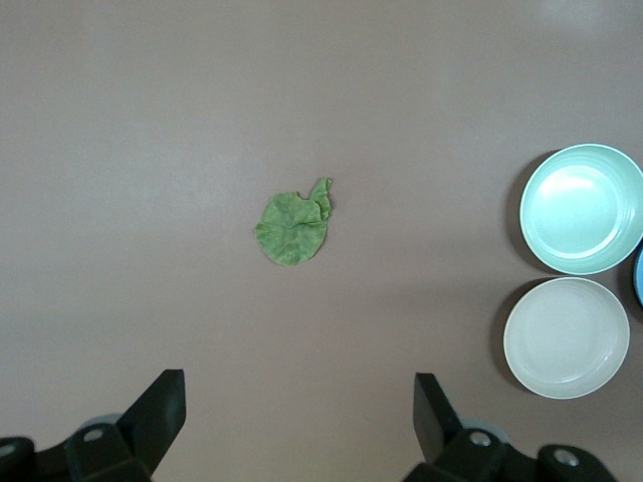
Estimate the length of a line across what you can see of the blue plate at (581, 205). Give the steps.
True size ≈ 19.8 cm
Edges: (581, 145), (581, 274)
Size in the image = 274 − 145 = 129 px
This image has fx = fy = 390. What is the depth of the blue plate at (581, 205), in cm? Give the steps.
Depth = focal length × true size / size in the image = 390 × 19.8 / 129 = 59.9 cm
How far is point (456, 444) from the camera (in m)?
0.104
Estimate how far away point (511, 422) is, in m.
0.644
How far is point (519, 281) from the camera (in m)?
0.620
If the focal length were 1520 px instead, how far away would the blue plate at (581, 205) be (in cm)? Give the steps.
Depth = focal length × true size / size in the image = 1520 × 19.8 / 129 = 233.3 cm
